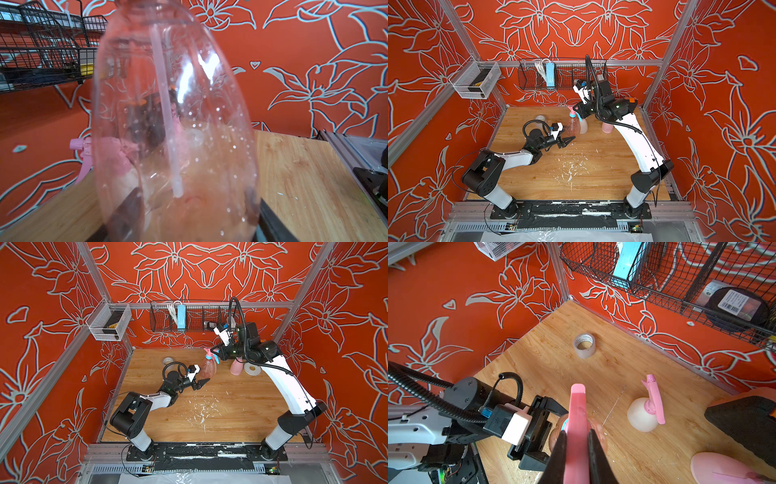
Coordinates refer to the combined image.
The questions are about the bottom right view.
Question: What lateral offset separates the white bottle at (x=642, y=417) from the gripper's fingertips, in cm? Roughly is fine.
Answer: 16 cm to the right.

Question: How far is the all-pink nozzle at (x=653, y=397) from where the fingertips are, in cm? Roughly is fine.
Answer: 24 cm.

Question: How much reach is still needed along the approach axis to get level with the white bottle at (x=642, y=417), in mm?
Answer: 180 mm.

